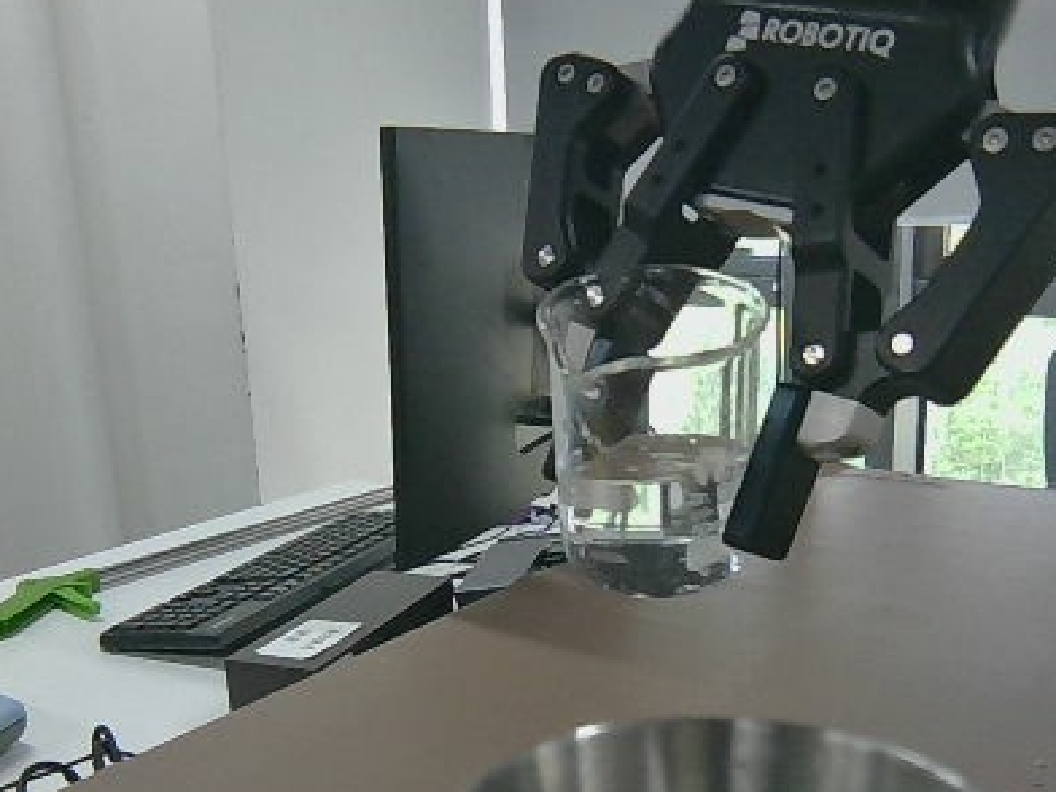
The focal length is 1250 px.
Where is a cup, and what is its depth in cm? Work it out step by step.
Location: (658, 365)
Endpoints: (646, 267), (684, 591)
Apparent size = sqrt((684 - 646)**2 + (591 - 267)**2) = 326 px
Physical size ~ 7.1 cm
Depth = focal length * physical size / apparent size = 1250 * 7.1 / 326 = 27.2 cm
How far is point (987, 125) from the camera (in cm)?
25.0
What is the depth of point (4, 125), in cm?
232.0
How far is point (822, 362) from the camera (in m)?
0.256
